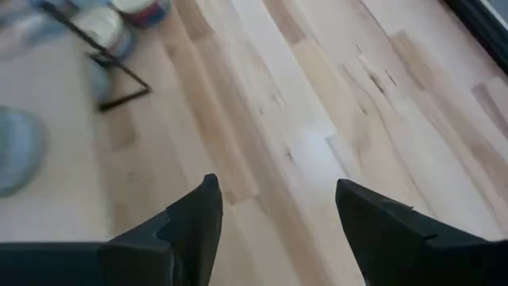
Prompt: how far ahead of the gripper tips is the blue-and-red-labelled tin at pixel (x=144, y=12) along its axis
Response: 34.8 cm

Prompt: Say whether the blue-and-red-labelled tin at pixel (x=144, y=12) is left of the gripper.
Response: Yes

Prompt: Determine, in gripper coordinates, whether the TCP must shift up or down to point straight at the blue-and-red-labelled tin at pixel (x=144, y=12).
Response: Up

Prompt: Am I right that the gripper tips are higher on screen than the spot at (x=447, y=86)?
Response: No

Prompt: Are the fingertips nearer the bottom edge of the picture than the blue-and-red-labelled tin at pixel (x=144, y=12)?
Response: Yes

